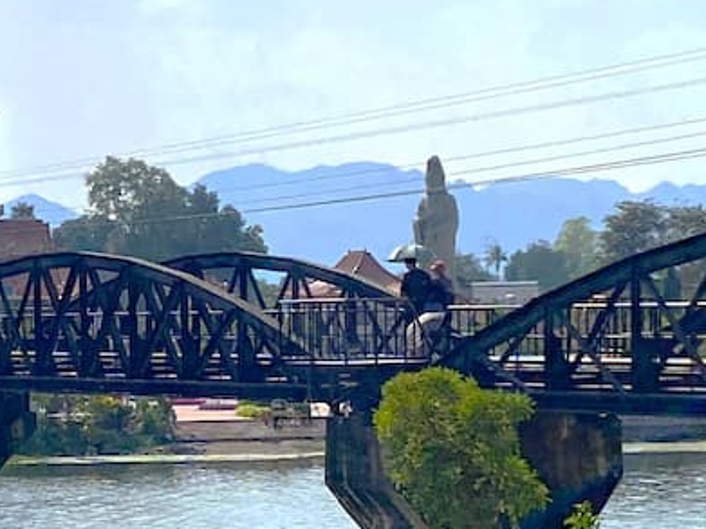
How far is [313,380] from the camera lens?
53.8m

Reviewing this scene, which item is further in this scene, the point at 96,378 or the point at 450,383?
the point at 96,378

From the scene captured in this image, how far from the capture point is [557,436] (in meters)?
51.4

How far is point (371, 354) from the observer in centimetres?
5702

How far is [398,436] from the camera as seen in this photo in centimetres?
4627

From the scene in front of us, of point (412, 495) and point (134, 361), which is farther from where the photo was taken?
point (134, 361)

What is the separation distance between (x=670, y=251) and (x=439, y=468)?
6272mm

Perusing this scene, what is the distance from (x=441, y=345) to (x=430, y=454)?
1030 centimetres

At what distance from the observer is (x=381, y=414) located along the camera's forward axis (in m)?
46.5

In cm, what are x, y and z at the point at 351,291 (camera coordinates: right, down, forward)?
(-7, 71, 6381)

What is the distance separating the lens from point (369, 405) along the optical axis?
53.0m

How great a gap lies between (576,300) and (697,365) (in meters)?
3.14

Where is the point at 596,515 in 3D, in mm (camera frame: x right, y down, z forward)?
(4606, 4775, 46747)

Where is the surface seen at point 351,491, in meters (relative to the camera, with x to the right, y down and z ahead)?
(-0.05, 4.94, 52.91)

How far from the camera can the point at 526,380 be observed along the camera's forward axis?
52.2 metres

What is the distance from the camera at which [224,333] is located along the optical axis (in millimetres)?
58582

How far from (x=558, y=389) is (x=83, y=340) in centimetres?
1532

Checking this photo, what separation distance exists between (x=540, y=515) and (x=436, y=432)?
5579mm

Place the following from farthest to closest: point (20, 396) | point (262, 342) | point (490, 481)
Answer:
point (20, 396), point (262, 342), point (490, 481)

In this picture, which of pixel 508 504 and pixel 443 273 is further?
pixel 443 273

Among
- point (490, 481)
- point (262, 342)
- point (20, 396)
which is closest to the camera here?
point (490, 481)

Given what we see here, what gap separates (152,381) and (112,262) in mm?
3859

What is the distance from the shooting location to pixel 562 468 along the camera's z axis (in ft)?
169
